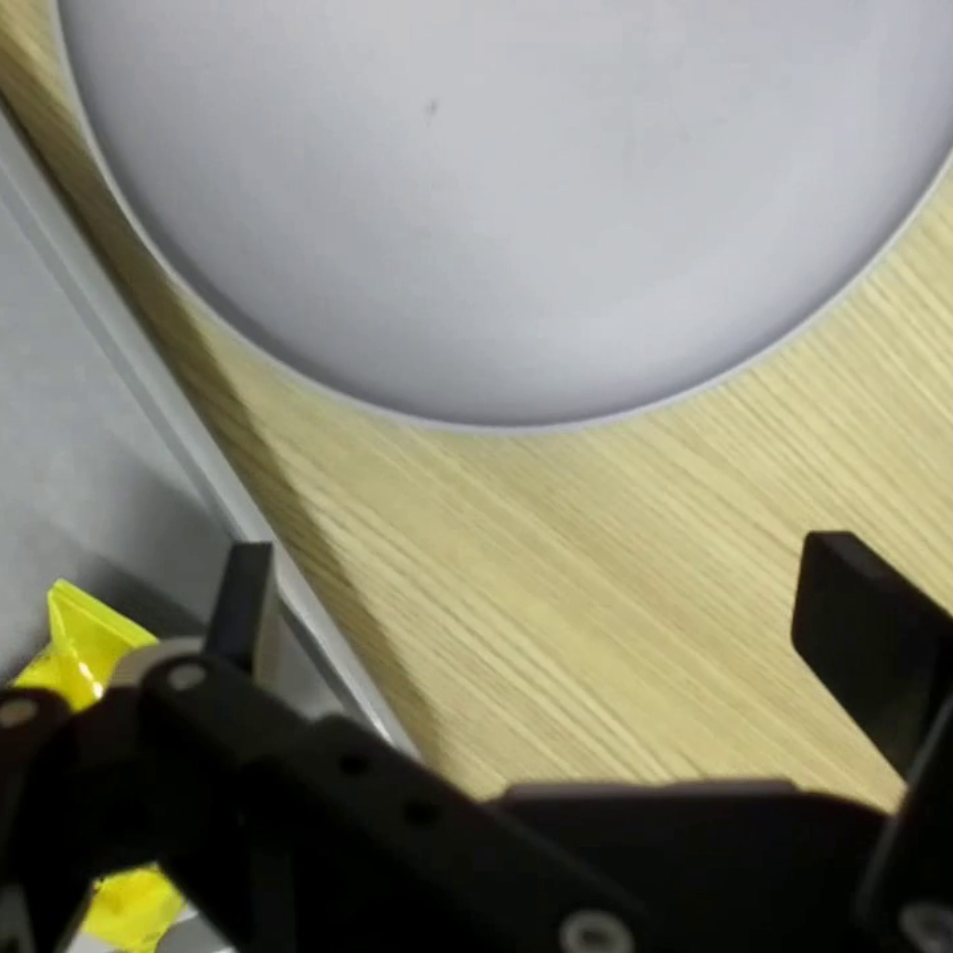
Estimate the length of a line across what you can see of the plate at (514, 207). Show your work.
True size ≈ 23.3 cm
Edge pixels: (129, 214), (912, 214)
Size in pixels = 912 - 129 = 783 px
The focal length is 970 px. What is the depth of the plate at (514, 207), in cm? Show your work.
Distance from the camera = focal length · true size / size in pixels = 970 · 23.3 / 783 = 28.9 cm
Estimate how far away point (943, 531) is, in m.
0.343
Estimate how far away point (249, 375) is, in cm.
32.0
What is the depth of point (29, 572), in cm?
34.4
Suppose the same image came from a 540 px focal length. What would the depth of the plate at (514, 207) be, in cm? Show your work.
Distance from the camera = focal length · true size / size in pixels = 540 · 23.3 / 783 = 16.1 cm
